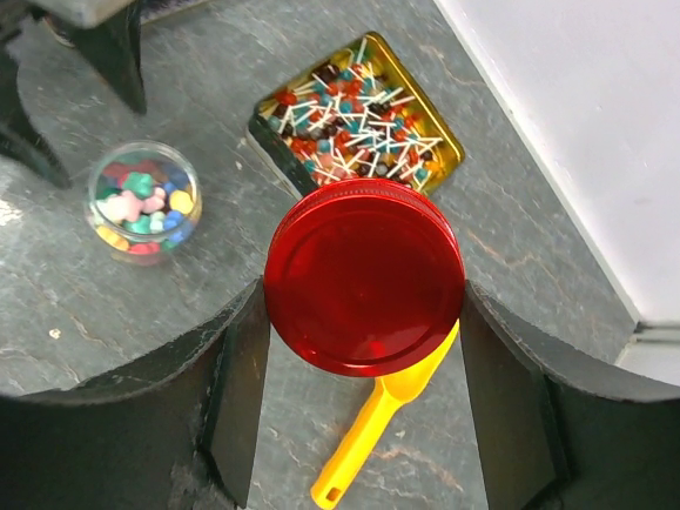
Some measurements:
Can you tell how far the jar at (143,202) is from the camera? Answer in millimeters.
approximately 348 mm
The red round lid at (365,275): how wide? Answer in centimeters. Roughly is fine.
approximately 6 cm
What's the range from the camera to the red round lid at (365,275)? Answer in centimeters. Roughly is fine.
approximately 14 cm
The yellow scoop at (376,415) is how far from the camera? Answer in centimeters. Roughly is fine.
approximately 42 cm
